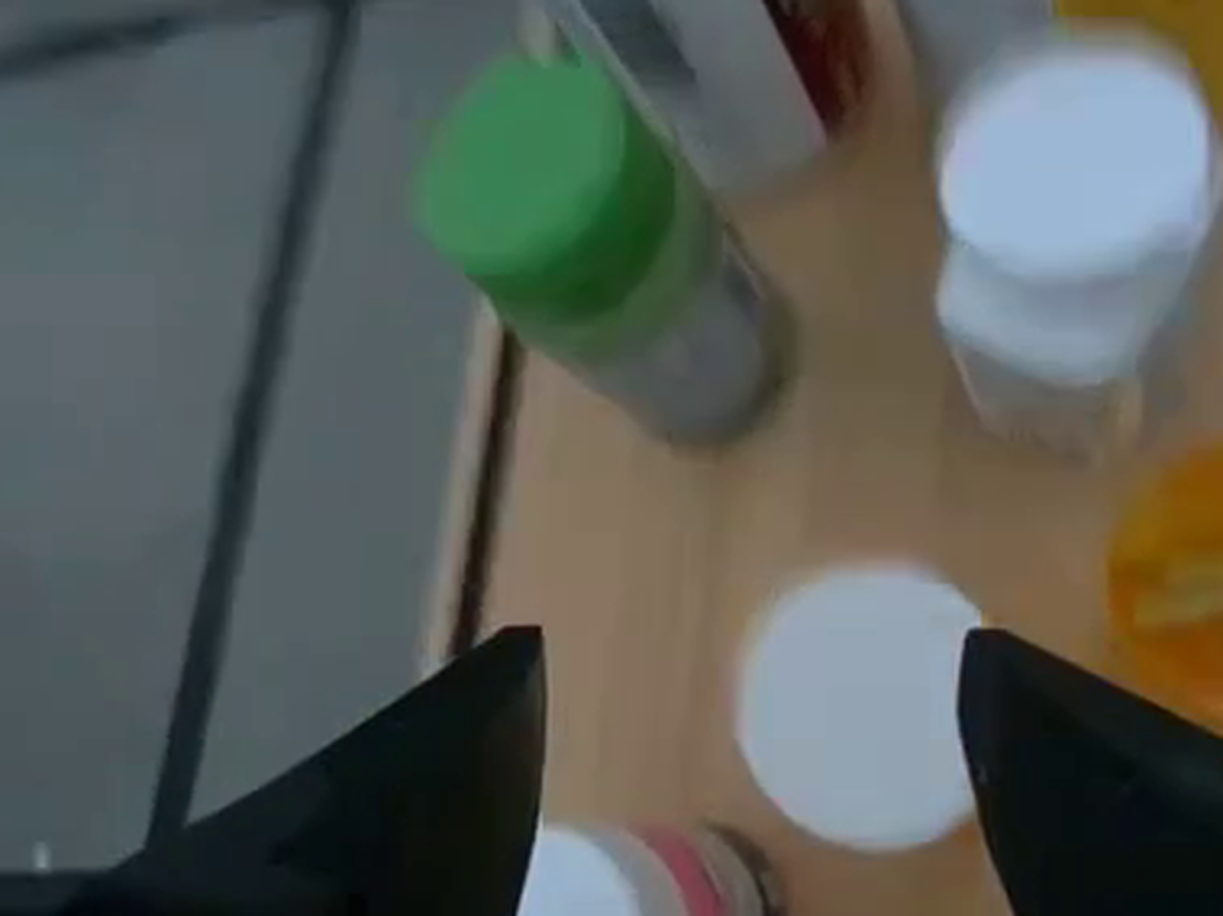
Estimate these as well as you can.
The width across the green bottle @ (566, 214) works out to 45 mm.
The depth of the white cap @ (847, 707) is 169 mm.
